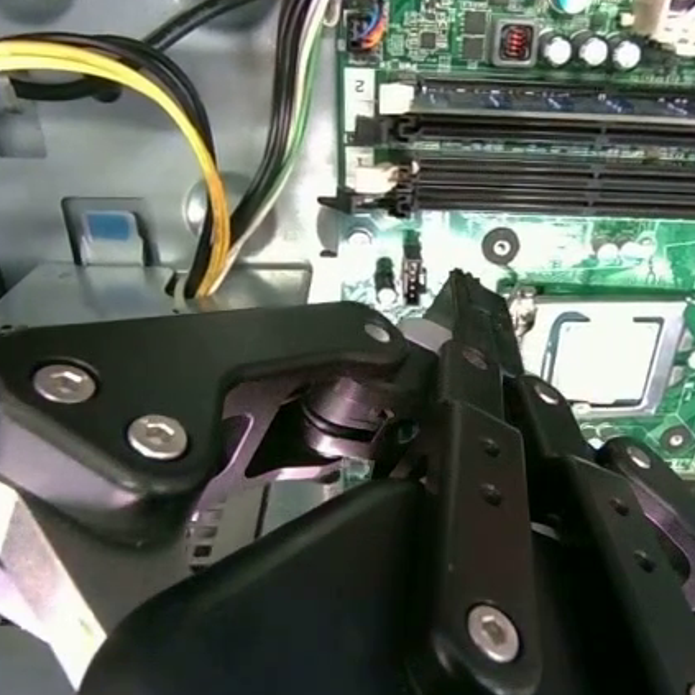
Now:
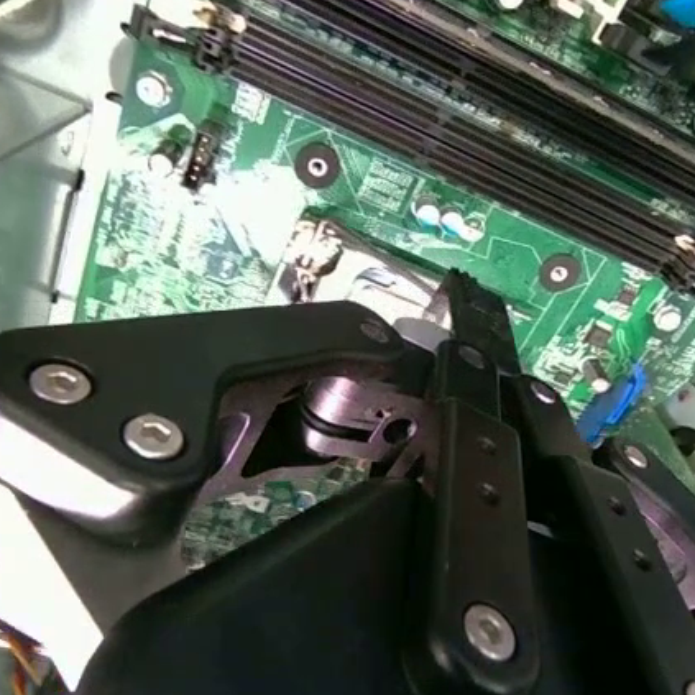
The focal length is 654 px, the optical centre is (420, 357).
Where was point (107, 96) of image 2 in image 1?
[321, 254]
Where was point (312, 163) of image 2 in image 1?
[497, 246]
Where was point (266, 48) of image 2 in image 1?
[438, 176]
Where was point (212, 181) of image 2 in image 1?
[421, 289]
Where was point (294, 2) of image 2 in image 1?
[450, 135]
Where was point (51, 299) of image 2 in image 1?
hidden
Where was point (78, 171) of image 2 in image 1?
hidden
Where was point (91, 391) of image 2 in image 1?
on the gripper
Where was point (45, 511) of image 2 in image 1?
on the gripper
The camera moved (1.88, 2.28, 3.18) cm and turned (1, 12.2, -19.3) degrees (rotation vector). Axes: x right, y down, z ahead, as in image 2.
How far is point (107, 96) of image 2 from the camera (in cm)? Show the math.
Match in image 1: (321, 254)
Lens distortion: small
Without the rotation = (321, 254) rotated by (-1, -12.2, 19.3) degrees = (216, 208)
Disparity in y = 208 - 96 = 112 px
Pixels from centre = 208 - 357 = -149 px
Depth = (focal length * move down - pixels from centre * move ahead) / disparity = (654 * 2.28 - (-149) * 3.18) / 112 = (1491.12 - (-473.82)) / 112 = 1964.94 / 112 = 17.5 cm
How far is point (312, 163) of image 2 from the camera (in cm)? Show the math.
Match in image 1: (497, 246)
Lens distortion: small
Without the rotation = (497, 246) rotated by (-1, -12.2, 19.3) degrees = (390, 267)
Disparity in y = 267 - 163 = 104 px
Pixels from centre = 267 - 357 = -90 px
Depth = (focal length * move down - pixels from centre * move ahead) / disparity = (654 * 2.28 - (-90) * 3.18) / 104 = (1491.12 - (-286.2)) / 104 = 1777.32 / 104 = 17.1 cm
